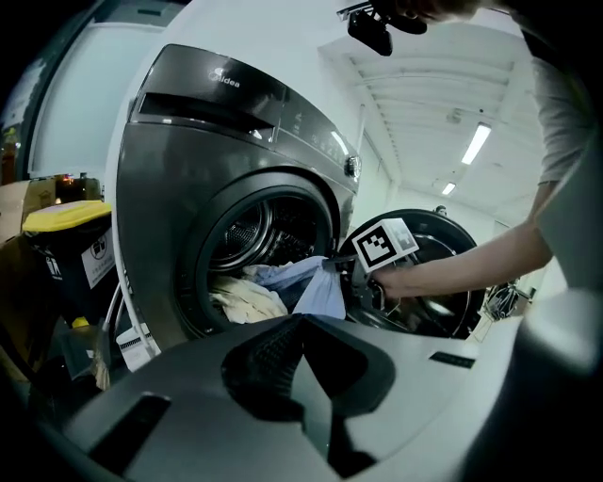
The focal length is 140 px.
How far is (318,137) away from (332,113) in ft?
5.183

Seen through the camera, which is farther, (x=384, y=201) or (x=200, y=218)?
(x=384, y=201)

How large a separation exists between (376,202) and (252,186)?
4.327 m

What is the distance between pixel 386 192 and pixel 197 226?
5.457 meters

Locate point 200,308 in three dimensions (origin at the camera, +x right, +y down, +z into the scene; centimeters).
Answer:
(-18.4, 12.0, 22.0)

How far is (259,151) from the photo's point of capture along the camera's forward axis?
7.28 inches

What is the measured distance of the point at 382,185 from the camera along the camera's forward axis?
373.8 cm

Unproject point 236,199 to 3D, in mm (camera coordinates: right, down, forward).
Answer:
(-97, -70, 205)

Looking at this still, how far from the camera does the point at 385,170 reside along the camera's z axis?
3.589m

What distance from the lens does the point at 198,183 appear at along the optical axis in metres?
0.151

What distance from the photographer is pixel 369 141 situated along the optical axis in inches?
92.27

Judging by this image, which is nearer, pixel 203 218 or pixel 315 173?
pixel 203 218

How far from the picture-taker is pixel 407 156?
288.4 cm

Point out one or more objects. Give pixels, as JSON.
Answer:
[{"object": "yellow-lidded bin", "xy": [67, 246]}]

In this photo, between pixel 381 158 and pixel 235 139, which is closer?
pixel 235 139

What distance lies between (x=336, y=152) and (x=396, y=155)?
428.9 centimetres

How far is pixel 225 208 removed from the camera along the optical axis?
0.199 metres

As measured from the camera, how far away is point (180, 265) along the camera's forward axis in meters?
0.175
